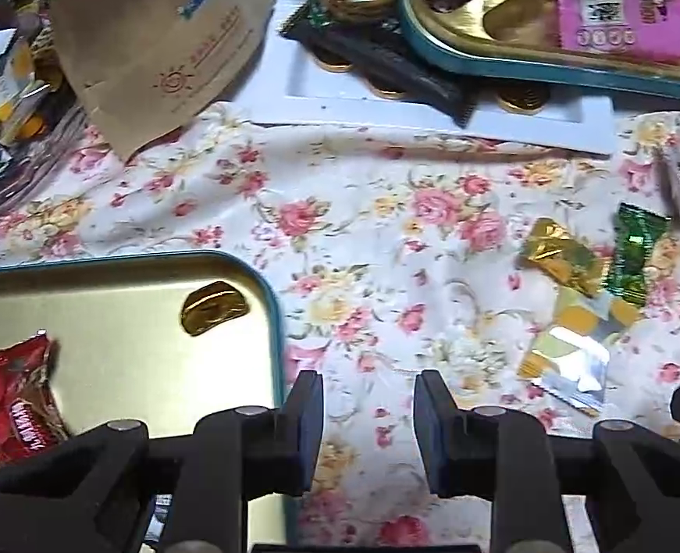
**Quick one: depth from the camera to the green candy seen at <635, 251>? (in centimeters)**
About 29.7 cm

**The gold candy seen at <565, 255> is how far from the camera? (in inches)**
About 11.7 in

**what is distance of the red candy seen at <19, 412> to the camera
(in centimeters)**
About 26.9 cm

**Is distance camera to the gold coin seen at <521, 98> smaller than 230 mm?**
No

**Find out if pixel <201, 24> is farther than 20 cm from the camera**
Yes

